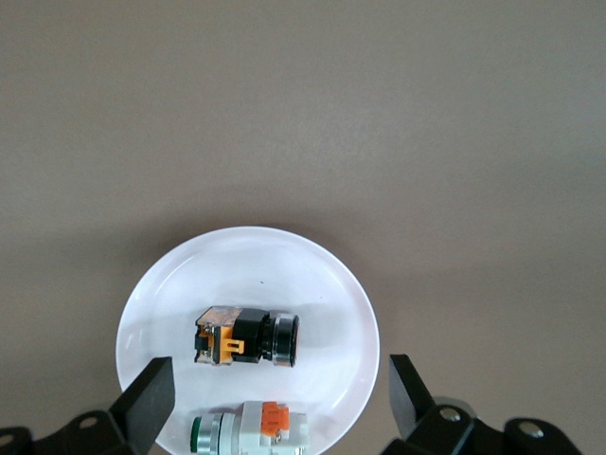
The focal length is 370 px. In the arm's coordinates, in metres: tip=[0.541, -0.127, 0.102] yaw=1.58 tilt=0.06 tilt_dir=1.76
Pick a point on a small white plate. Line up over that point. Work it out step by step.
Small white plate: pixel (249, 267)
Going straight down, the gripper lands at: (279, 294)
Offset right in the image: about -0.022 m
Offset up in the image: about 0.021 m
Image right, in the arm's axes = (cos(yaw), sin(yaw)) = (cos(1.58), sin(1.58)) = (-0.009, 1.000)
Image up, in the arm's axes = (-sin(yaw), cos(yaw)) = (-1.000, -0.009)
Move = offset right * image right + offset up * image up = -0.022 * (-0.009, 1.000) + 0.021 * (-1.000, -0.009) = (-0.021, -0.022) m
Target = tip + move = (0.541, -0.127) + (-0.021, -0.022) = (0.520, -0.149) m
Length of the move = sqrt((-0.021)^2 + (-0.022)^2) = 0.030 m
Lined up before the move (within 0.02 m)? 0.030 >= 0.02, so no
